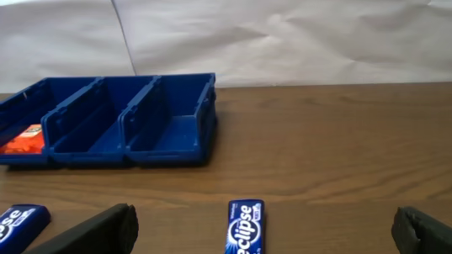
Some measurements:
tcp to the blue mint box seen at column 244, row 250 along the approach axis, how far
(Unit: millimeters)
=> Projected onto the approach axis, the distance from the fingertips to the blue mint box seen at column 244, row 250 comes to 89 millimetres.
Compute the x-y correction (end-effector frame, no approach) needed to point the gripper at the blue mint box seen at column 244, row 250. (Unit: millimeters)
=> Aiming the tool tip at the blue mint box seen at column 244, row 250 without moving forward requires 23 millimetres to the left and 144 millimetres down.
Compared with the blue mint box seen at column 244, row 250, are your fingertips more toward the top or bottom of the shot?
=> The fingertips are nearer the top of the shot than the blue mint box seen at column 244, row 250.
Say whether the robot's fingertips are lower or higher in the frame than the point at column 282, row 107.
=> In the frame, the robot's fingertips appear lower than the point at column 282, row 107.
